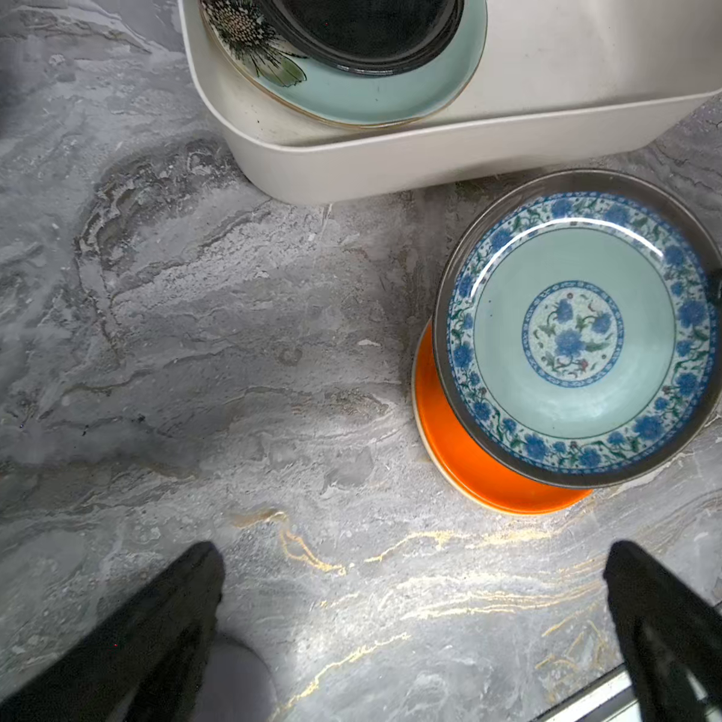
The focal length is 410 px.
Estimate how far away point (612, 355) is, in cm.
22.4
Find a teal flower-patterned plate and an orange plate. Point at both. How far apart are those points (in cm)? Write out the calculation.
Teal flower-patterned plate: pixel (583, 349), depth ≈ 22.5 cm
Orange plate: pixel (483, 479), depth ≈ 25.6 cm
Gap across the image ≈ 9.3 cm
Depth gap = 25.6 − 22.5 = 3.1 cm
Distance = √(gap across the image² + depth gap²) = √(9.3² + 3.1²) = 9.8 cm
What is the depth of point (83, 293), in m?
0.243
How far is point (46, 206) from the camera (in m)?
0.247
